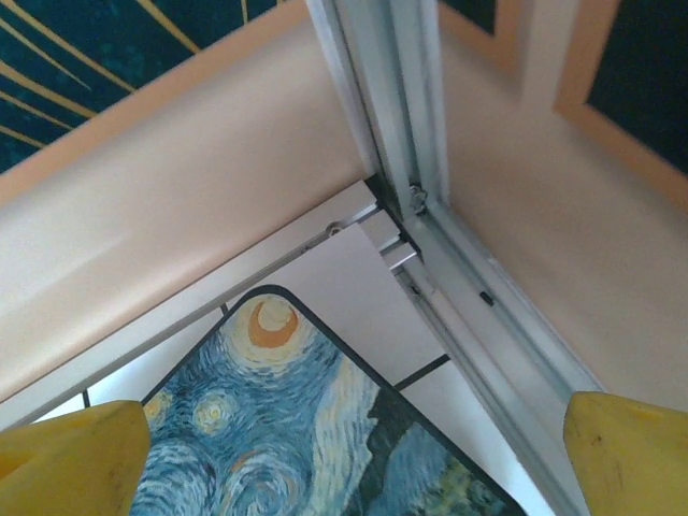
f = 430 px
Depth comparison between the point at 391,474 and the point at 60,421: which is farther?
the point at 391,474

Depth comparison between the point at 458,115 and the point at 674,145: which is farther?
the point at 458,115

Depth comparison between the point at 406,216 and the point at 61,479: which is farther?
the point at 406,216

For this image, determine the depth of the point at 502,380. A rough figure will do. Say it as you would aloud.
twenty-one centimetres

Between the point at 61,479 and the point at 406,216, how far is it? A rough figure will do. Say it as you would aloud.
twenty-five centimetres

Using depth, how far is the point at 60,421 from the point at 502,380? A rough figure will do. Say it as you would aloud.
nineteen centimetres

